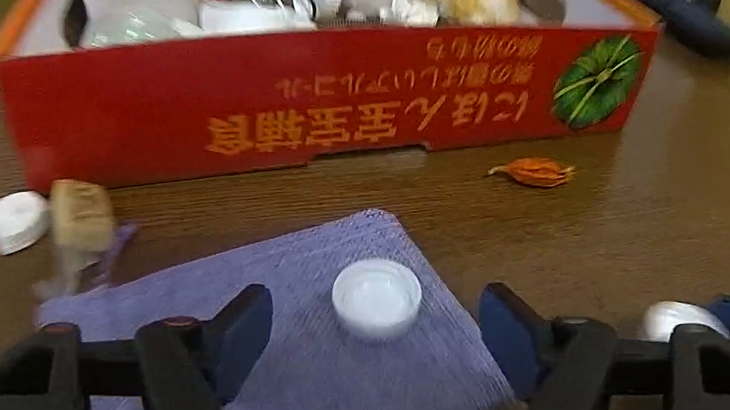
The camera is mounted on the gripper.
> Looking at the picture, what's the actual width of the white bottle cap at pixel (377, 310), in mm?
about 30 mm
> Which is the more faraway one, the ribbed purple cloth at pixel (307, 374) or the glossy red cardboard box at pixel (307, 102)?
the glossy red cardboard box
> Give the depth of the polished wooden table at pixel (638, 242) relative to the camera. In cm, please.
about 23.1 cm
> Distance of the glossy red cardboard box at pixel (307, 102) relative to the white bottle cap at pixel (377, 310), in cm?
about 9.5 cm
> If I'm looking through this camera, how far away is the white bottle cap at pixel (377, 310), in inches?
about 6.8 in
